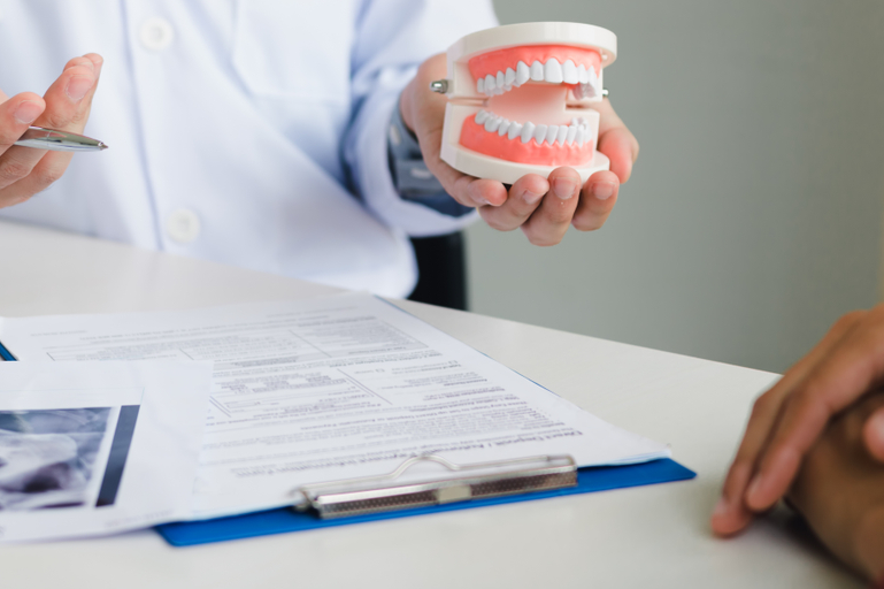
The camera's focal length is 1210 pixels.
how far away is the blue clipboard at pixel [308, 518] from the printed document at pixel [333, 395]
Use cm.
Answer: 9.9 cm
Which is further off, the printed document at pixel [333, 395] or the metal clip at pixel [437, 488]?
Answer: The printed document
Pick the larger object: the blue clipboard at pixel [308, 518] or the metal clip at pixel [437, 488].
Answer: The blue clipboard
